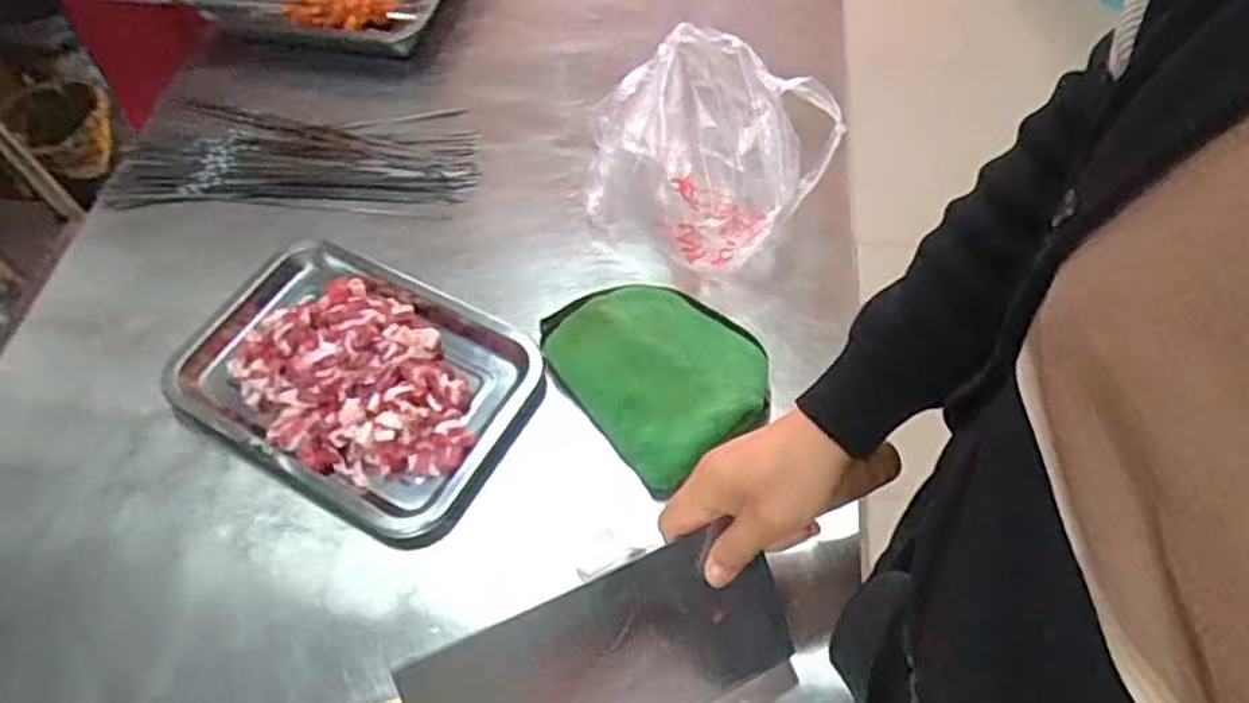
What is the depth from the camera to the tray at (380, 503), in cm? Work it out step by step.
Edges: (227, 299), (496, 470)
Real size across the line of sight ≈ 28.3 cm
Size in pixels = √((496 − 227)² + (470 − 299)²) = 319 px
Focal length ≈ 800 px
Distance from the camera = focal length × real size / size in pixels = 800 × 28.3 / 319 = 71.0 cm
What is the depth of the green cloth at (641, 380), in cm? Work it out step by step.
Edges: (593, 292), (721, 444)
Real size across the line of sight ≈ 17.3 cm
Size in pixels = √((721 − 593)² + (444 − 292)²) = 199 px
Distance from the camera = focal length × real size / size in pixels = 800 × 17.3 / 199 = 69.5 cm
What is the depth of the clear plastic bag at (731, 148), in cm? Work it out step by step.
Edges: (729, 33), (619, 238)
Real size across the line of sight ≈ 23.1 cm
Size in pixels = √((729 − 619)² + (238 − 33)²) = 233 px
Distance from the camera = focal length × real size / size in pixels = 800 × 23.1 / 233 = 79.3 cm
